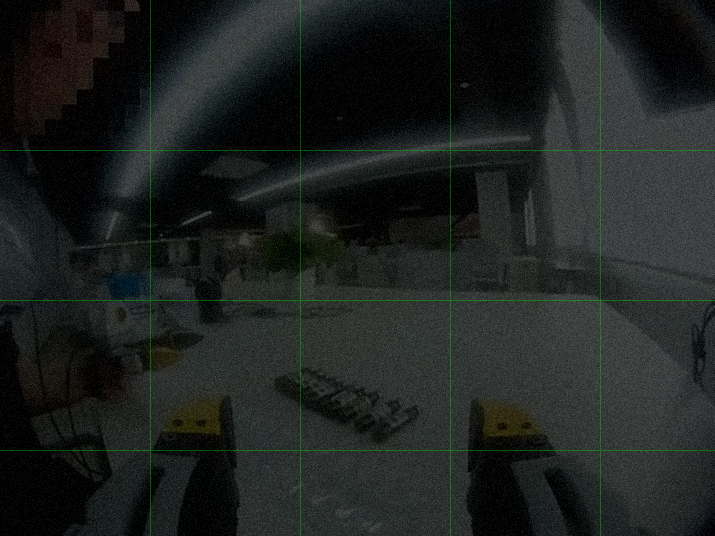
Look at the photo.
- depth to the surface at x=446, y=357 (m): 0.44
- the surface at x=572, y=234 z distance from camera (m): 2.19
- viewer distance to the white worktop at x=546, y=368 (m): 0.33
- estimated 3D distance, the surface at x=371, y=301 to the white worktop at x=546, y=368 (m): 0.73
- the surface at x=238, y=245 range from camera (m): 5.50
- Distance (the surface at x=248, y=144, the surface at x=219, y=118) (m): 0.83
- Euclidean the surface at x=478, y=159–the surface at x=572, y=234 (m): 2.55
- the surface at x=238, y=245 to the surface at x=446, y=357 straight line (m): 5.82
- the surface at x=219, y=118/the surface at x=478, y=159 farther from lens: surface at x=478, y=159
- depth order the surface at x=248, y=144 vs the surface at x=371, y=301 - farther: surface at x=248, y=144
